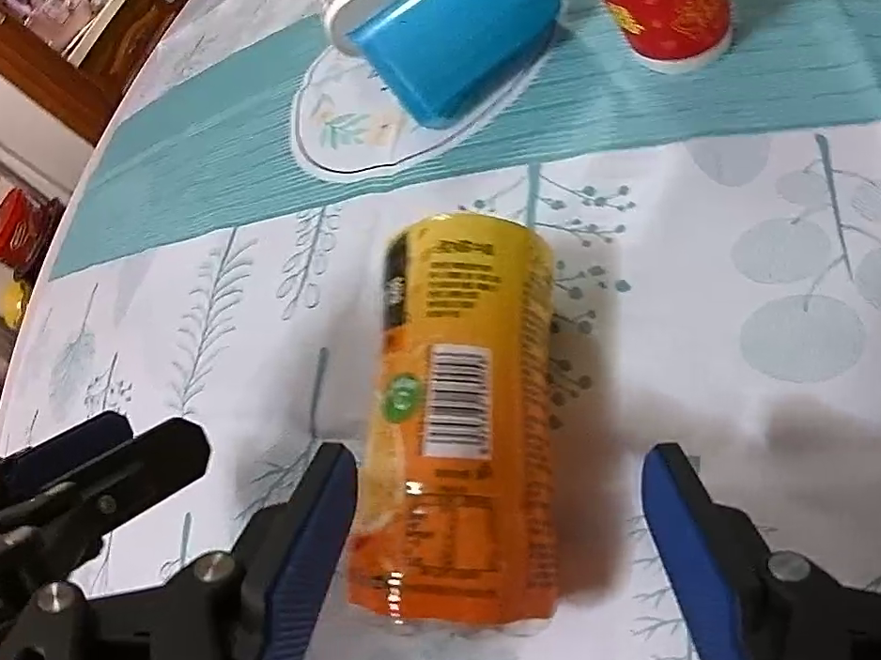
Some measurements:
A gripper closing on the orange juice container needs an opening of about 5 centimeters.
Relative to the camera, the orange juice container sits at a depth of 14 centimeters.
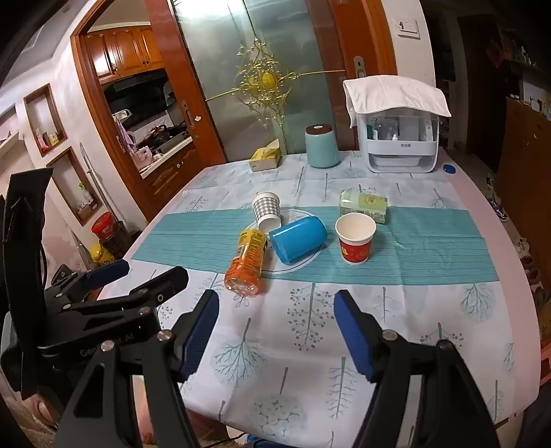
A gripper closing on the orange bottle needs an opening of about 5 centimeters.
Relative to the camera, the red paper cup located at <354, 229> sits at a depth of 35 centimeters.
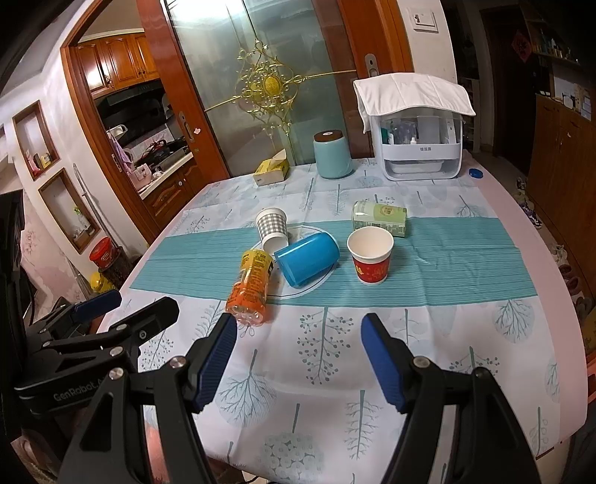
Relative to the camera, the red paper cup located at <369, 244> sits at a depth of 34 centimeters.
